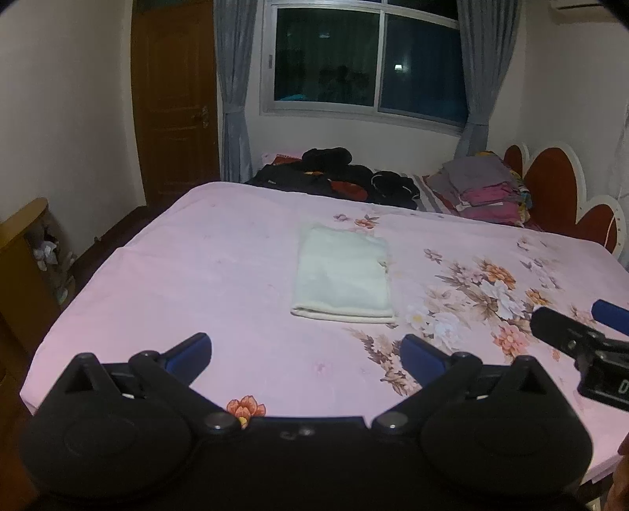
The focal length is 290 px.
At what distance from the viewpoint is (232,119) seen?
1983 millimetres

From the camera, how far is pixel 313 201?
922 millimetres

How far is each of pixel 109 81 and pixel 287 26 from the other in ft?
5.14

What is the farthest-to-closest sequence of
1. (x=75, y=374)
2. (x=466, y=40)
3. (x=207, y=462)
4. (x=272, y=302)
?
(x=466, y=40), (x=272, y=302), (x=75, y=374), (x=207, y=462)

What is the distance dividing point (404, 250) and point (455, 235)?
0.749 feet

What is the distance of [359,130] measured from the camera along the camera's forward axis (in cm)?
210.9

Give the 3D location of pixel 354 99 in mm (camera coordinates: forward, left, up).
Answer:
(2019, -379, 1316)

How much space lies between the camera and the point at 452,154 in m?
2.10

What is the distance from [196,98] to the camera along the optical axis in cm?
198.3

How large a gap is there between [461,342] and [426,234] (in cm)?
40.5

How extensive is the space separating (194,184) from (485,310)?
2.45 meters

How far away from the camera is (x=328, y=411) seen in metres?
0.37

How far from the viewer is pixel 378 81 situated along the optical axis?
6.254 feet

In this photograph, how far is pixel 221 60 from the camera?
168.0 centimetres

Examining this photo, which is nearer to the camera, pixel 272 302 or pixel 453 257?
pixel 272 302

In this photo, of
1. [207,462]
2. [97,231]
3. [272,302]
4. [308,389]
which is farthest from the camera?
[97,231]

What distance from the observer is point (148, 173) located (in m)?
2.39

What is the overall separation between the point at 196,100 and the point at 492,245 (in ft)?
7.55

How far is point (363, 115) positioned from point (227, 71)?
3.597 ft

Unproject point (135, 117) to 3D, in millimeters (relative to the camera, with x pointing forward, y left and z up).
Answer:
(2072, 1549, 1347)

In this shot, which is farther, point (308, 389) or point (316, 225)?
point (316, 225)

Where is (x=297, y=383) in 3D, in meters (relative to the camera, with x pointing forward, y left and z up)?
(0.413, 0.013, -0.174)
